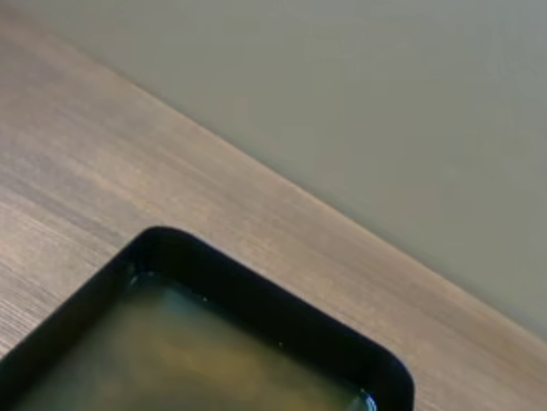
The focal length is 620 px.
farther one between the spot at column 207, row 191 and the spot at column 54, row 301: the spot at column 207, row 191
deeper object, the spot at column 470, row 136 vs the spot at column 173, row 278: the spot at column 470, row 136
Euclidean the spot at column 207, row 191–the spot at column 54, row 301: 8.3 in
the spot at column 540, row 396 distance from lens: 20.3 in
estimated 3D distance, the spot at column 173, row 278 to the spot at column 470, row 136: 12.7 in
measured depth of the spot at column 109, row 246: 16.3 in
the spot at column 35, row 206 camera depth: 16.3 in
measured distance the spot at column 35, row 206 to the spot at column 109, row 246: 2.0 in
